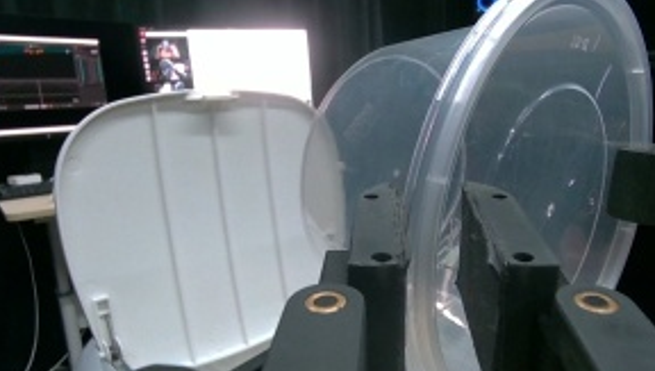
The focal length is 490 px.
From where this photo was taken, how far away is the point at (160, 303)? In centimeters, please. 27.2 centimetres
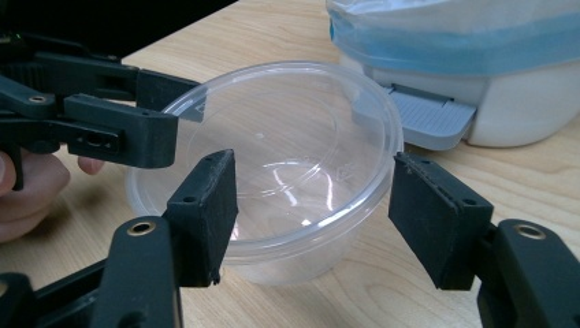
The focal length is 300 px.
From where this photo was taken, how far away is the point at (313, 32)? In centimeters, please. 35.8 centimetres
